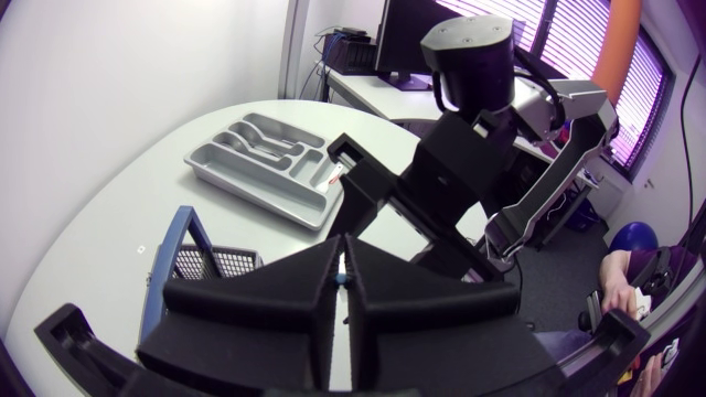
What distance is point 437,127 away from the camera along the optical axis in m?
0.112

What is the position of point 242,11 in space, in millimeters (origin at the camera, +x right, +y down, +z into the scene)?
(-387, -649, 748)

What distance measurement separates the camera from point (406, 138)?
85.9 centimetres

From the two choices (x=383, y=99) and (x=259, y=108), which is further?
(x=383, y=99)

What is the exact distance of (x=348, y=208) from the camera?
0.527 ft

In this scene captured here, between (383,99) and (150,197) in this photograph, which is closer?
(150,197)

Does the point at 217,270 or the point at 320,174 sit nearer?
the point at 217,270

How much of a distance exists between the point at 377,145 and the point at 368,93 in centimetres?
47.7

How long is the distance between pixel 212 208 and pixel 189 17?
592 mm

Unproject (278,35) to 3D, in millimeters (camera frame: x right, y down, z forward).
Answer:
(-319, -716, 1068)

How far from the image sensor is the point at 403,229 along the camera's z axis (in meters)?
0.534

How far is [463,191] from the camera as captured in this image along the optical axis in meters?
0.108

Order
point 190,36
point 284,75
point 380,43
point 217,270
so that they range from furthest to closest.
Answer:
point 380,43 → point 284,75 → point 190,36 → point 217,270

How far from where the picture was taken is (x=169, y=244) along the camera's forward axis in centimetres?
18.1

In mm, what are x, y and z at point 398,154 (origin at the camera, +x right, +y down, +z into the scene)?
(174, -77, 761)

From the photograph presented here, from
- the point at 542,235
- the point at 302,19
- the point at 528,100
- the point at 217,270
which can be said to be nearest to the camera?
the point at 528,100

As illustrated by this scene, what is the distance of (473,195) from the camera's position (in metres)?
0.104

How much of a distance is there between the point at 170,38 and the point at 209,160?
1.310ft

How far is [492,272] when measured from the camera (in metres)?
0.144

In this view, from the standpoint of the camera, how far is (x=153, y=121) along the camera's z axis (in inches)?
23.01

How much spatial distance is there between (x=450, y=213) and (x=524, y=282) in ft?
5.896

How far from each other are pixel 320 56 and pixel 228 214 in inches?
51.25

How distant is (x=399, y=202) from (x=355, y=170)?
36 mm
